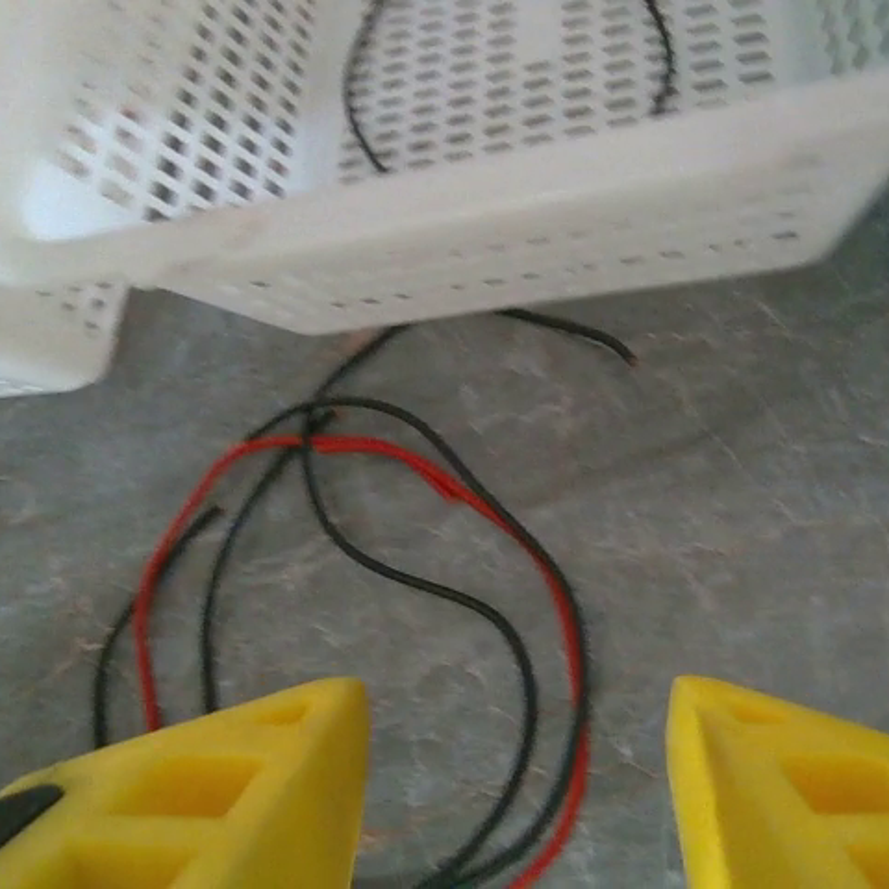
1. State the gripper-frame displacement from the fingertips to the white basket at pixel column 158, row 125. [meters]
left 0.118 metres, up 0.062 metres and forward 0.189 metres
